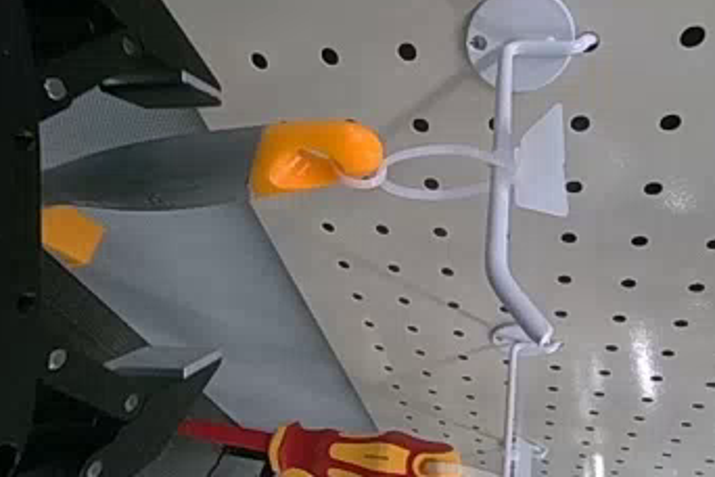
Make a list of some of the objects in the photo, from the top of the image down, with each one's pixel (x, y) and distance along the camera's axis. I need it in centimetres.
- white metal hook: [500, 277], 8.3 cm
- white metal hook: [511, 337], 25.9 cm

